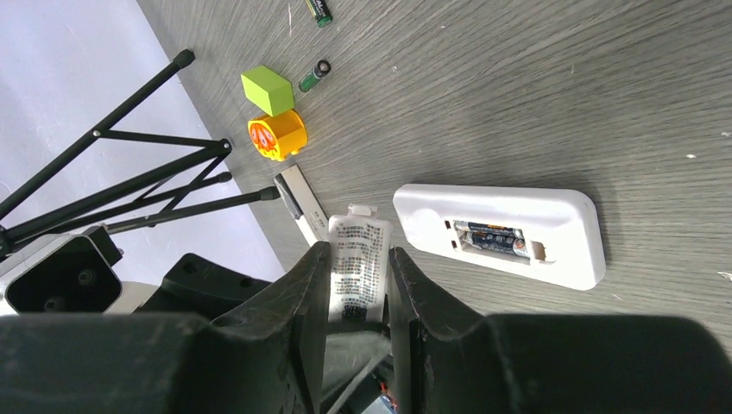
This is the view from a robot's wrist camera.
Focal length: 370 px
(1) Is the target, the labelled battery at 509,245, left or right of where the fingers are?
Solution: Right.
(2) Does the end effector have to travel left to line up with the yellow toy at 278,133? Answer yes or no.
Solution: Yes.
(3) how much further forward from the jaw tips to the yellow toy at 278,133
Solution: 185 millimetres.
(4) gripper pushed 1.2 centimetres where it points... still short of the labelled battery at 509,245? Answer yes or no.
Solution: Yes.
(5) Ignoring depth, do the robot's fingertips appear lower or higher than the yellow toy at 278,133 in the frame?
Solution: Lower.
